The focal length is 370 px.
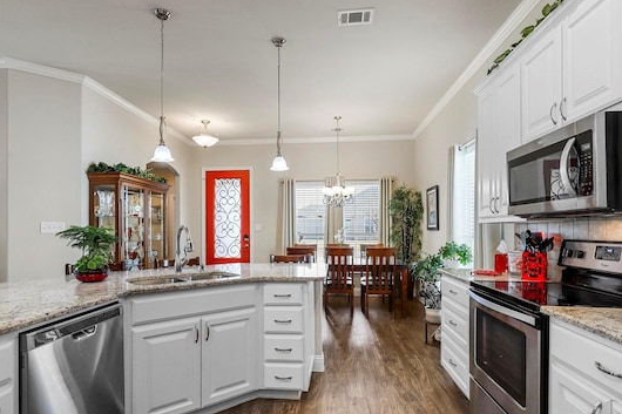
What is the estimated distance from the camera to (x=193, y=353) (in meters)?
2.12

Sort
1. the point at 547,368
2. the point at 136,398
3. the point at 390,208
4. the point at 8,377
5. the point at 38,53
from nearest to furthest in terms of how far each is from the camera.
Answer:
the point at 8,377, the point at 547,368, the point at 136,398, the point at 38,53, the point at 390,208

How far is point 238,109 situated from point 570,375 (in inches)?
185

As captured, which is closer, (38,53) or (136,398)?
(136,398)

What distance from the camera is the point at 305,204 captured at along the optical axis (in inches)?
273

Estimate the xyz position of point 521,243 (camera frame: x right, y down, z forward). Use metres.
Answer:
(1.54, 0.27, 2.76)

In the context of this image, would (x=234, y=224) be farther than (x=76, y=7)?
Yes

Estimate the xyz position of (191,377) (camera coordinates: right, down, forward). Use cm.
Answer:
(-71, 101, 212)

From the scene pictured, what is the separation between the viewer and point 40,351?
1386 millimetres

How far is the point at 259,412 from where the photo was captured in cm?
234

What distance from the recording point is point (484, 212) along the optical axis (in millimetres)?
2884

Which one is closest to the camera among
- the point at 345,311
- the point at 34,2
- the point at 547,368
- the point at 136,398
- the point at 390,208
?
the point at 547,368

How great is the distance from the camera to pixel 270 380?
8.07 feet

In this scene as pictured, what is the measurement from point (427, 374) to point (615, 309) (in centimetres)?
181

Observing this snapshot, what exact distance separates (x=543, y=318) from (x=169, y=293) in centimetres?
185

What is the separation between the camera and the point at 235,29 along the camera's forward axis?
122 inches

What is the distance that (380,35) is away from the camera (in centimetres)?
324

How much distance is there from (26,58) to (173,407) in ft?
11.8

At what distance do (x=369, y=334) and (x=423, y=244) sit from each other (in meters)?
2.48

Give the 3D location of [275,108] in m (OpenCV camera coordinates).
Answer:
(-0.50, -1.35, 5.14)

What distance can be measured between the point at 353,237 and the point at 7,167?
16.8 feet

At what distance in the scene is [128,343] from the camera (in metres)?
1.93

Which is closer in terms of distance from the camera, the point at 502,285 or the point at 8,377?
the point at 8,377
